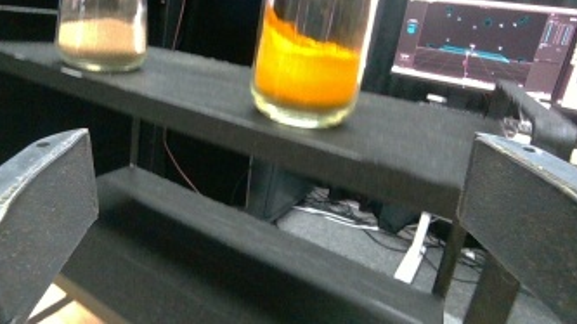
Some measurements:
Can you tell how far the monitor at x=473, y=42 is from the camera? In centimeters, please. Approx. 174.3 cm
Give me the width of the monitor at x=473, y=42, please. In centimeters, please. Approx. 41.2 cm
